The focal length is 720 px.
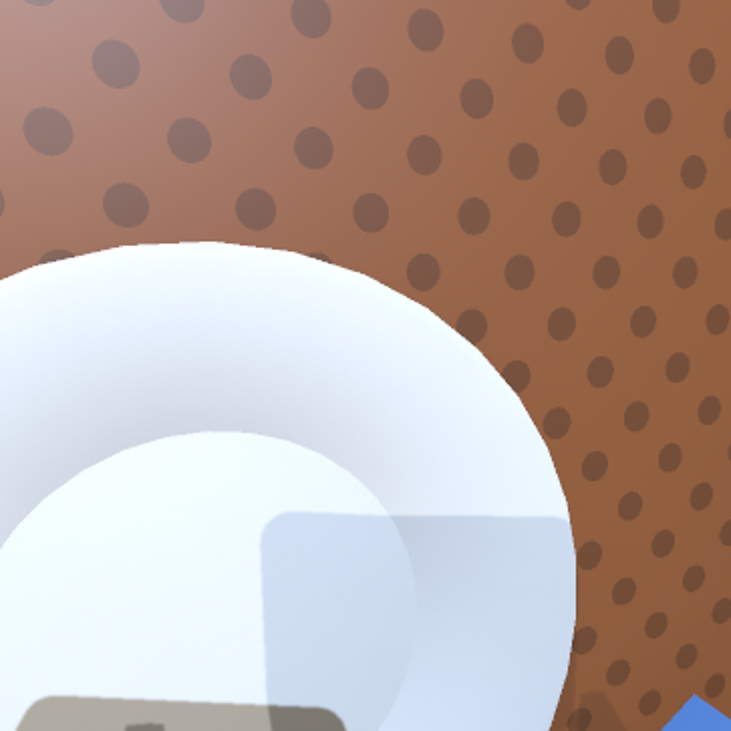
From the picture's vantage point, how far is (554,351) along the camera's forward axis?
0.584 feet

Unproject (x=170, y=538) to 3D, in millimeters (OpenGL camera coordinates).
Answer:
(-40, -36, -147)

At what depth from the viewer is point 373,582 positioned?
164 mm

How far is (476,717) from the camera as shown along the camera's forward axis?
16.9cm

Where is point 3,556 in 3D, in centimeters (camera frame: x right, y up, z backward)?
(-7.0, -3.7, -13.7)

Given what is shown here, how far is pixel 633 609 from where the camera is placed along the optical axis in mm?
197

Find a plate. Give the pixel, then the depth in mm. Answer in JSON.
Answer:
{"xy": [184, 611], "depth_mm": 149}

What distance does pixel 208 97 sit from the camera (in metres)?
0.145

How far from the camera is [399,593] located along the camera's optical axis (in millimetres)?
166

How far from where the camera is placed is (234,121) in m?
0.147

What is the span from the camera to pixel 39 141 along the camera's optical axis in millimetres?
136
